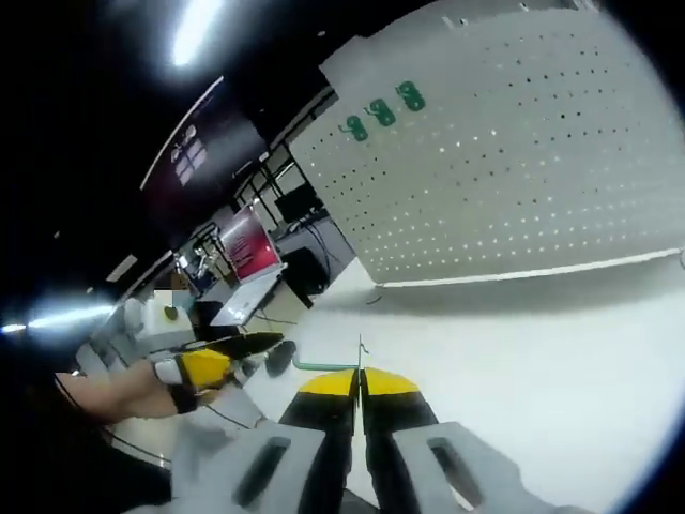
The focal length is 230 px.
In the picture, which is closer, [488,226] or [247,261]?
[488,226]

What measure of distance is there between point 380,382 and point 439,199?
28.9cm

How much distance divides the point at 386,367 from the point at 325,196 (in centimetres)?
33.6

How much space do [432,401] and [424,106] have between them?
372 mm

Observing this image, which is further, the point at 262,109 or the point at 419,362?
the point at 262,109

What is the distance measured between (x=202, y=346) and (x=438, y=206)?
380 millimetres

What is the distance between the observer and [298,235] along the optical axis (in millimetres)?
2602

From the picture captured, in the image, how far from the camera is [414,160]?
0.962 feet

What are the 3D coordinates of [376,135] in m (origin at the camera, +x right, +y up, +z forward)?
(0.030, 0.190, 0.299)

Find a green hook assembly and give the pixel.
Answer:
[321, 366]

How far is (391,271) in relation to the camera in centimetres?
47.3

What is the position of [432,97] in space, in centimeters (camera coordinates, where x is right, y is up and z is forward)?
(9.7, 21.0, 21.9)

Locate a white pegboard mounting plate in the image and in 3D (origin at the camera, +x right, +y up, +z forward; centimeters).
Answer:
(514, 160), at (19.8, 12.9, 21.1)

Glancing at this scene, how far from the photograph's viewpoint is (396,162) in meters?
0.312

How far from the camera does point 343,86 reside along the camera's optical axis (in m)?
2.290

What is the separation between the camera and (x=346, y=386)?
0.086 metres

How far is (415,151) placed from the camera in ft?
0.931

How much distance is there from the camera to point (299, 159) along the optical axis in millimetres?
411

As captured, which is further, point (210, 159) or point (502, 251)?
point (210, 159)
